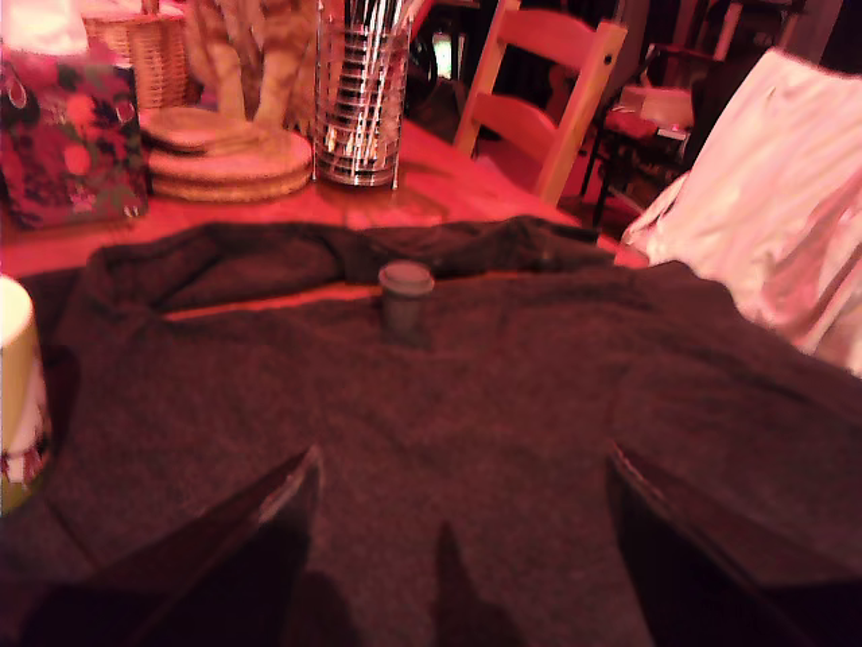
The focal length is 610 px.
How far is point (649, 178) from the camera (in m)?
2.153
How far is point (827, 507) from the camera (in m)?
0.301
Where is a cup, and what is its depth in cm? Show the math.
Pixel: (406, 279)
Opposite edges: (388, 330), (412, 262)
Apparent span = sqrt((412 - 388)^2 + (330 - 262)^2) = 72 px
Actual span: about 4.8 cm
Depth = focal length * actual span / apparent span = 610 * 4.8 / 72 = 40.7 cm
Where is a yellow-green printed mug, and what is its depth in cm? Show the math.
Pixel: (24, 432)
Opposite edges: (25, 291), (25, 500)
Apparent span = 500 - 291 = 209 px
Actual span: about 8.6 cm
Depth = focal length * actual span / apparent span = 610 * 8.6 / 209 = 25.1 cm
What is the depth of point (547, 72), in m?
3.450
